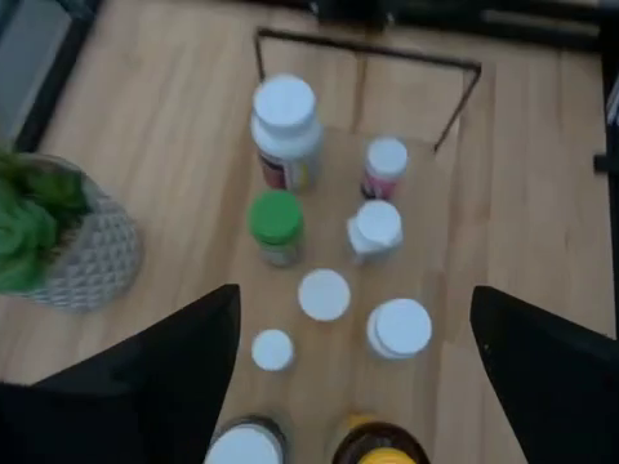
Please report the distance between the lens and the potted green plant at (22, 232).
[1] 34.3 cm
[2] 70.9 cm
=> 1
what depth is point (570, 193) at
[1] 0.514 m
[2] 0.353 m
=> 1
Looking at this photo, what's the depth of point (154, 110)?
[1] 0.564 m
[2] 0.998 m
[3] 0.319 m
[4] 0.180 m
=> 1
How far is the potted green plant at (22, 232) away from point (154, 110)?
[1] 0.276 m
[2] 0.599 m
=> 1
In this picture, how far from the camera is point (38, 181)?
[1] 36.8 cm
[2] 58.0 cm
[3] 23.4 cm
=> 1
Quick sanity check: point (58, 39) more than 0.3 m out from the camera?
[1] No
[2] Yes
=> 2
